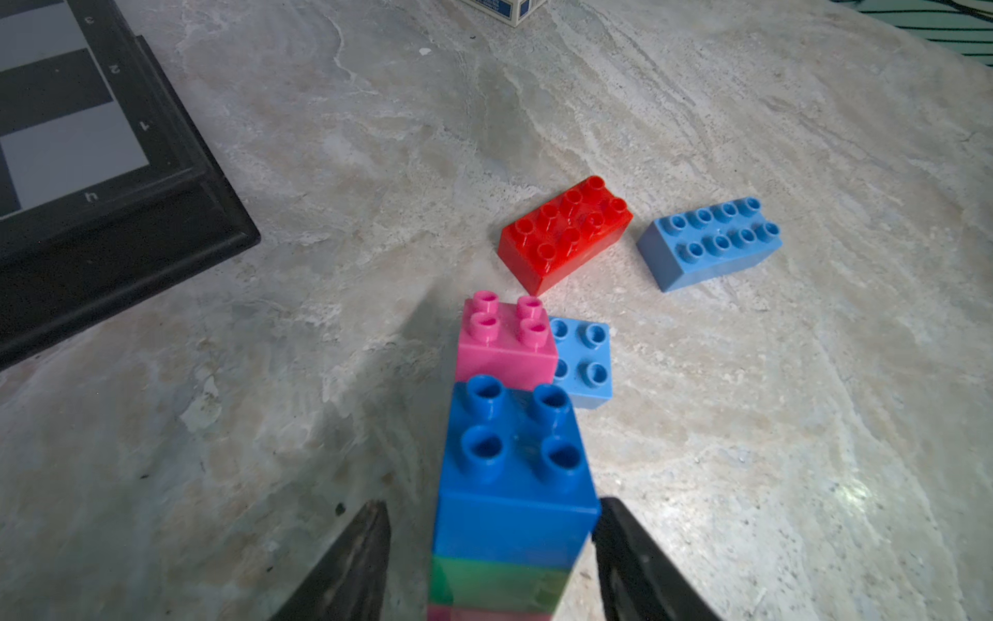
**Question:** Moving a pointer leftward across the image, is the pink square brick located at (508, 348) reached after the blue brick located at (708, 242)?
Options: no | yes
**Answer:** yes

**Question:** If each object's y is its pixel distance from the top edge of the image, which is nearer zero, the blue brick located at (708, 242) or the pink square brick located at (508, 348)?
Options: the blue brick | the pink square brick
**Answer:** the blue brick

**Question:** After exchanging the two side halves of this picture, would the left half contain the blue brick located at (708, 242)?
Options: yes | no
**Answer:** yes

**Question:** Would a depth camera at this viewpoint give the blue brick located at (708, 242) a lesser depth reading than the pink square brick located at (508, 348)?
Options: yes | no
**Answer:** no

